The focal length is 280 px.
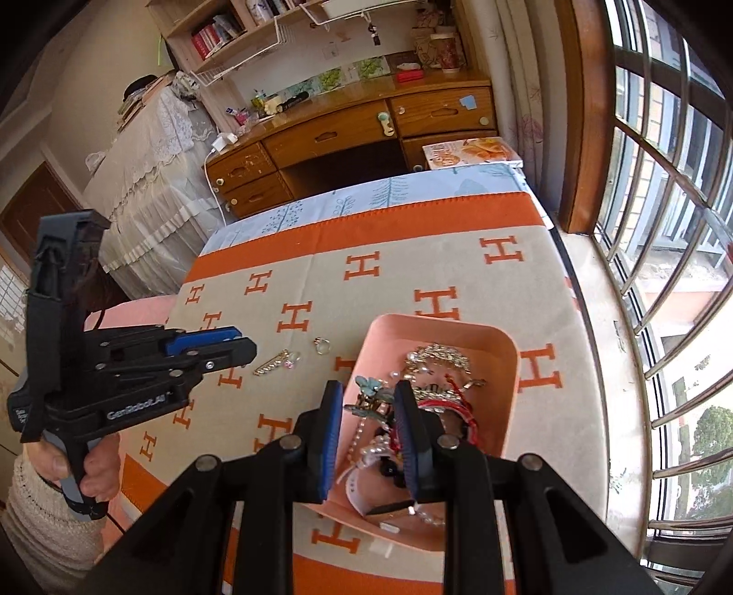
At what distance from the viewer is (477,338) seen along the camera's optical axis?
227 millimetres

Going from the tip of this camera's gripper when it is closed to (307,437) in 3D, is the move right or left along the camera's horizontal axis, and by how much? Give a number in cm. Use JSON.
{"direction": "left", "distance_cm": 2.0}

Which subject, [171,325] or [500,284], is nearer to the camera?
[500,284]

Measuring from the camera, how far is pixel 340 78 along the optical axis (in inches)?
39.63

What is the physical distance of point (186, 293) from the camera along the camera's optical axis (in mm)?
488

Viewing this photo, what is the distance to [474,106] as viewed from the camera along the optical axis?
65.2cm

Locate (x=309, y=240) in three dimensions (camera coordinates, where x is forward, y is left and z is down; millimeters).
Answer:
(426, 91, -118)

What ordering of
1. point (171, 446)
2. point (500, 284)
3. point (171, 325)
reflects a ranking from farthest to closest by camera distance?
1. point (171, 325)
2. point (171, 446)
3. point (500, 284)

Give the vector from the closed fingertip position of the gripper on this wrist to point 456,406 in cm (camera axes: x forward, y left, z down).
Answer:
(7.3, -6.8, 3.4)

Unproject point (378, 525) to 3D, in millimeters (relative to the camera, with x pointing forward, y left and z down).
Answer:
(167, -9, 157)

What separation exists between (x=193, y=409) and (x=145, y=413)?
0.905 feet

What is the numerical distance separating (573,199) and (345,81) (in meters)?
1.162

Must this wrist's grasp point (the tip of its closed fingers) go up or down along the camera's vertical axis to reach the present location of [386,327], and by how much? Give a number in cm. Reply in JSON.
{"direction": "up", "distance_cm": 2.6}

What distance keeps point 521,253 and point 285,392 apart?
311mm

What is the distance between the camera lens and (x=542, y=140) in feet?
2.104

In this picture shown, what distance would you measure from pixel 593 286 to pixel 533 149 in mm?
490

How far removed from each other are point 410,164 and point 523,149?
412mm

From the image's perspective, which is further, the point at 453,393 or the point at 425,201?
the point at 425,201

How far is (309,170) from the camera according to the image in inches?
42.38

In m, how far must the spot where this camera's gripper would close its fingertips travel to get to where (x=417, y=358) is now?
0.131

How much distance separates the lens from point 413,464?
7.4cm

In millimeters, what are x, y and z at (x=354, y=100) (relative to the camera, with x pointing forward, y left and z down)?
(720, 42, -708)

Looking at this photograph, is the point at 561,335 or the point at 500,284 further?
the point at 500,284

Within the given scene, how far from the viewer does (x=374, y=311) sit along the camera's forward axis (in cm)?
31.1

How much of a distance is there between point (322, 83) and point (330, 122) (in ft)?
1.870

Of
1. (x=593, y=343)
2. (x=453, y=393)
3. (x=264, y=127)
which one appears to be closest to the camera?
(x=453, y=393)

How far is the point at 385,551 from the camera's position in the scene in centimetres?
17.2
